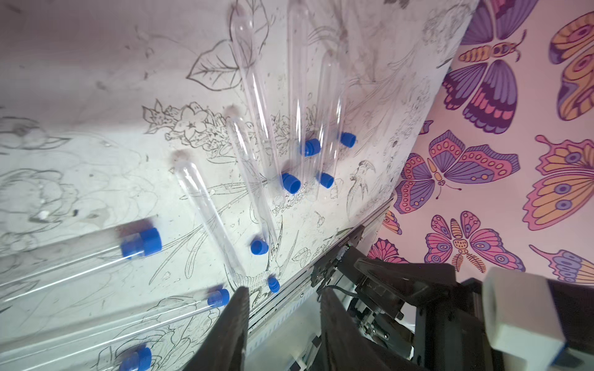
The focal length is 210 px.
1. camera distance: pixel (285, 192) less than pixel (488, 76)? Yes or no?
Yes.
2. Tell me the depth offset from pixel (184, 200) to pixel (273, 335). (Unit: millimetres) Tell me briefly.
From the camera, pixel (273, 335) is more distant than pixel (184, 200) by 271 millimetres.
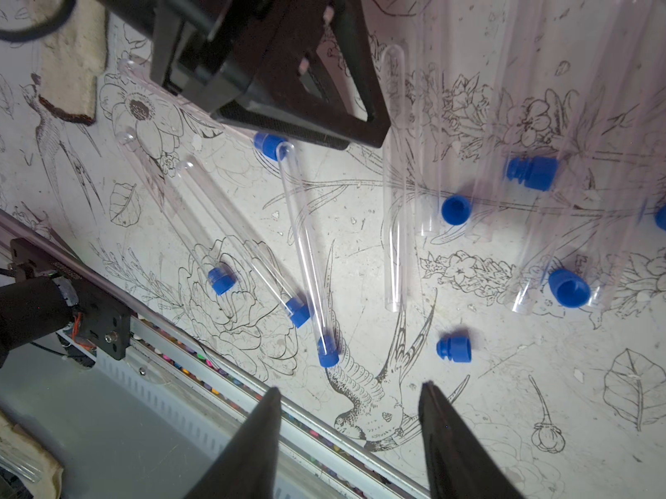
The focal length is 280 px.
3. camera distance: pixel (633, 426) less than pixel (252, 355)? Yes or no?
Yes.
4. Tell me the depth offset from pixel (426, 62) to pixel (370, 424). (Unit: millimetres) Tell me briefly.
From the camera, pixel (370, 424) is more distant than pixel (426, 62) by 83 millimetres.
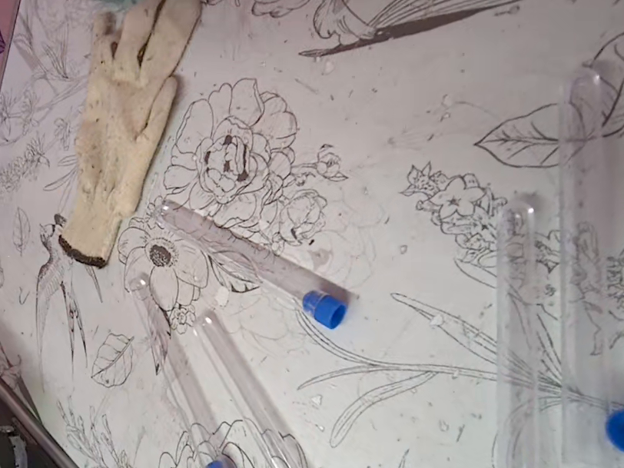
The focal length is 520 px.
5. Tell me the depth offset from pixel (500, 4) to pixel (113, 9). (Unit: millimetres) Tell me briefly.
From the camera, pixel (113, 9) is more distant than pixel (500, 4) by 150 millimetres.
